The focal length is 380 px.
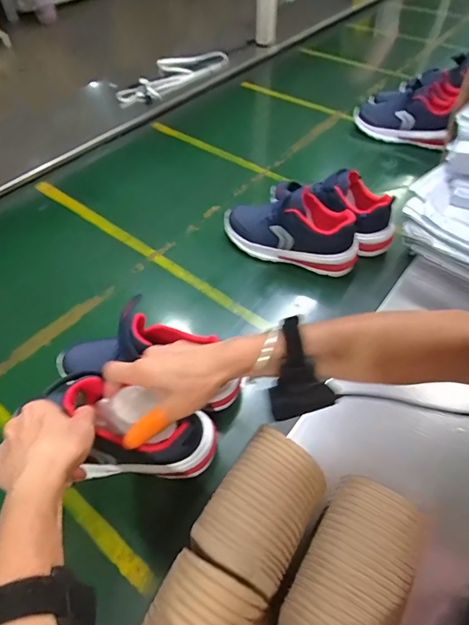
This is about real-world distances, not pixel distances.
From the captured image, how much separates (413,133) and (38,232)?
856 millimetres

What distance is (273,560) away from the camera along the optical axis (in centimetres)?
28.7

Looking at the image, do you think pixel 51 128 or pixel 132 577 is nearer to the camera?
pixel 132 577

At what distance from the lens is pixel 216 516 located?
326 mm

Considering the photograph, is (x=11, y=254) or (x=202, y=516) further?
(x=11, y=254)

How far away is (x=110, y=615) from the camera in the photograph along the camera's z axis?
45.0cm

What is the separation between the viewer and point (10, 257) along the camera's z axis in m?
0.707

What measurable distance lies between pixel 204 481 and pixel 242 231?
417 millimetres

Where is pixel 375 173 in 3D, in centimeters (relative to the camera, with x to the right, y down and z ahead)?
(38.6, -38.0, 102.9)

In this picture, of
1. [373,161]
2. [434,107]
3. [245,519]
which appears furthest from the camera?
[373,161]

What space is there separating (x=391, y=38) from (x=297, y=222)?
41.21 inches

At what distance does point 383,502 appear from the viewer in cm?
28.9

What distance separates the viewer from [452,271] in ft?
2.058

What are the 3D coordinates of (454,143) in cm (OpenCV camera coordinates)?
(35.5, -27.3, 60.8)

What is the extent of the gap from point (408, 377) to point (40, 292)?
0.614 meters

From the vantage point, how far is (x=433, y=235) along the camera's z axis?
2.020ft

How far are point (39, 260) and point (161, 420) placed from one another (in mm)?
498

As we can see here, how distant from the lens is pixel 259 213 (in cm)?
65.9

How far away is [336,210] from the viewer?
0.651m

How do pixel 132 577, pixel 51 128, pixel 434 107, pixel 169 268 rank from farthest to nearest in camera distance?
1. pixel 51 128
2. pixel 434 107
3. pixel 169 268
4. pixel 132 577

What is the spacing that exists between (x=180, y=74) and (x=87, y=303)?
31.73 inches

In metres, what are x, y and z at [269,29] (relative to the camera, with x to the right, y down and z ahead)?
(0.102, -0.817, 1.087)

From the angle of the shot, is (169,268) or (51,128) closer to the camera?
(169,268)
